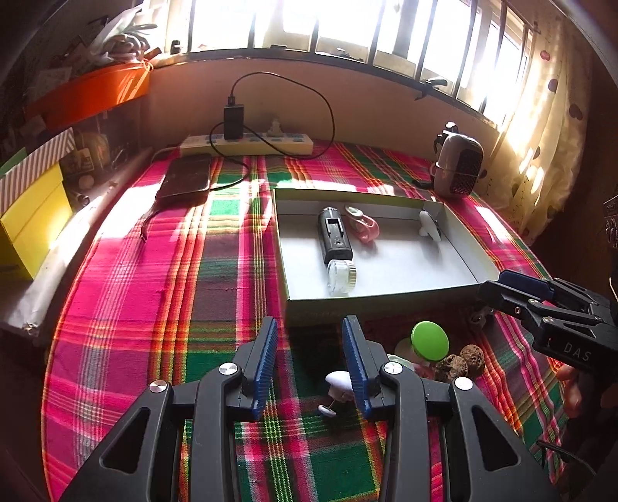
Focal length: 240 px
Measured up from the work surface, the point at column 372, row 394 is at 8.5 cm.
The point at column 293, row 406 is 0.0 cm above the work surface.
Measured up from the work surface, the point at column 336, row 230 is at 2.3 cm.
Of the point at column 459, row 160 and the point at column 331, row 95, the point at column 459, row 160 is lower.
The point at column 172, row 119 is 5.6 cm above the work surface.
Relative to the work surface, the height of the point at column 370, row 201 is 2.6 cm.
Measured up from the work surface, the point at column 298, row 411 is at 0.0 cm.
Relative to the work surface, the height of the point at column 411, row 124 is 9.1 cm.
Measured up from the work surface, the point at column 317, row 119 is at 5.1 cm.
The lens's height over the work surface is 16.1 cm.
